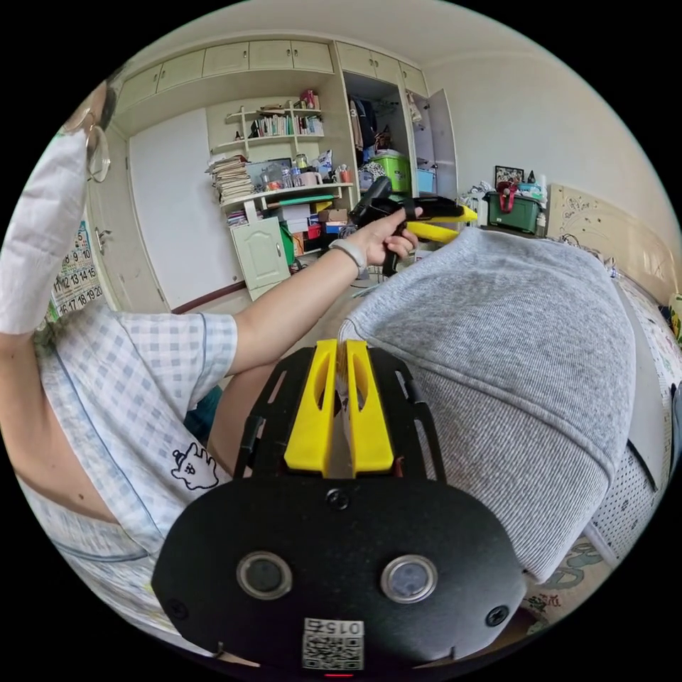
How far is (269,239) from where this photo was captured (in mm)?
1472

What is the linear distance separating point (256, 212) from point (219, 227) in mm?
616

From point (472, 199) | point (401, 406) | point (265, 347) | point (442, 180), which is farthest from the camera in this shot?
point (442, 180)

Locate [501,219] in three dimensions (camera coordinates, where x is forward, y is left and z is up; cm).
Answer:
(127.5, -150.7, 117.0)

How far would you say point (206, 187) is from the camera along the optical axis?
52.79 inches

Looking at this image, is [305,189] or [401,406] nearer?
[401,406]

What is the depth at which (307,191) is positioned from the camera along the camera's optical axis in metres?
1.512

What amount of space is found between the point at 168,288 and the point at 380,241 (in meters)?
2.373

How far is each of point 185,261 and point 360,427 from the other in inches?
94.88

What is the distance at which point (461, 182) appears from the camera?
5.144ft

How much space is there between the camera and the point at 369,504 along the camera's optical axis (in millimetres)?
43

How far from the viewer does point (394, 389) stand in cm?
8.4

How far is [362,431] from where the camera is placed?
68 millimetres

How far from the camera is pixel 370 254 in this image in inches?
11.89

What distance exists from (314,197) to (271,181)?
41.8 centimetres

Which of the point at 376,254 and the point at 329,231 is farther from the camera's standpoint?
the point at 329,231

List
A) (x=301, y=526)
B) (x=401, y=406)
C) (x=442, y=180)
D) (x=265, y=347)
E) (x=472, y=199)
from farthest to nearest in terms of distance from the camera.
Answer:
(x=442, y=180), (x=472, y=199), (x=265, y=347), (x=401, y=406), (x=301, y=526)

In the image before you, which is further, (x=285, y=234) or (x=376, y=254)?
(x=285, y=234)

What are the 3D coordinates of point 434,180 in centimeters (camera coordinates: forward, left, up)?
(184.4, -119.7, 206.8)

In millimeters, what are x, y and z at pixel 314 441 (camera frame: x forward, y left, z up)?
(66, 9, -33)

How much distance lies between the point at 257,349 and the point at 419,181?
8.721ft

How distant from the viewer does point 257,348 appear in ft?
0.866

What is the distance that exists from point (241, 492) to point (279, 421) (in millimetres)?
31
